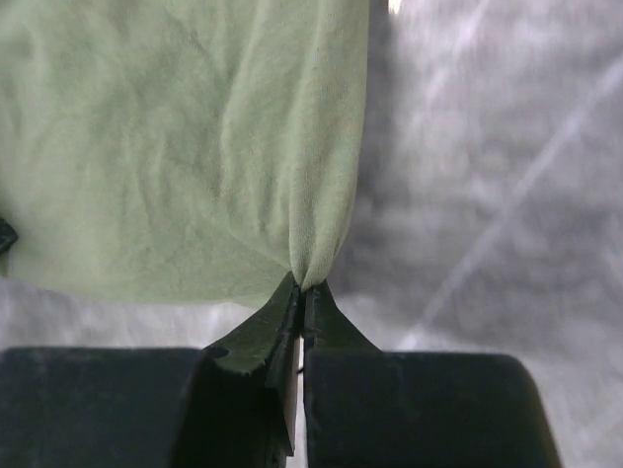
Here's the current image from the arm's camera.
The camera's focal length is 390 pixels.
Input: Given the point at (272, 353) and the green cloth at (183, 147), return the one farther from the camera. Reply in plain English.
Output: It's the green cloth at (183, 147).
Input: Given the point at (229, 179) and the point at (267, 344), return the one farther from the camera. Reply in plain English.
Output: It's the point at (229, 179).
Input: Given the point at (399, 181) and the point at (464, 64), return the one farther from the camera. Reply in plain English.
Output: It's the point at (399, 181).
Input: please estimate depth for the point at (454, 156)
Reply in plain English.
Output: That's 12.4 cm.
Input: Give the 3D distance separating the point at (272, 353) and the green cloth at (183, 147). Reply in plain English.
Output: Roughly 10.8 cm.
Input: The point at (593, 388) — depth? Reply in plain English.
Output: 13.9 cm.
